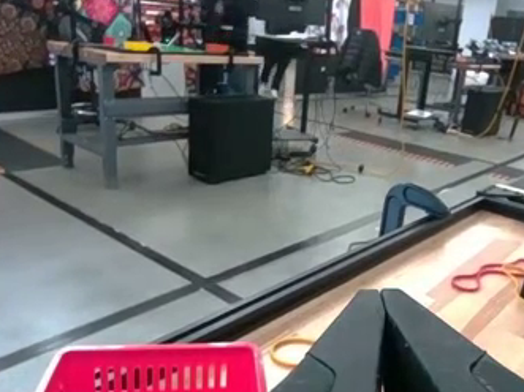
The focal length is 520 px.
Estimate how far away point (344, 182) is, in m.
3.979
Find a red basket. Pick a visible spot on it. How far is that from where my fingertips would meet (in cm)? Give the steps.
Where the fingertips would meet: at (384, 315), depth ≈ 11.0 cm
Red basket: at (173, 380), depth ≈ 29.3 cm
Forward = object depth - fingertip depth = 29.3 - 11.0 = 18.3 cm
Right of the fingertips ≈ -10.4 cm
Down from the fingertips ≈ 6.9 cm
Total distance = √(forward² + right² + down²) = √(18.3² + (-10.4)² + 6.9²) = 22.2 cm
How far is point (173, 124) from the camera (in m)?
4.318
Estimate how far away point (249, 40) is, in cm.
366.5
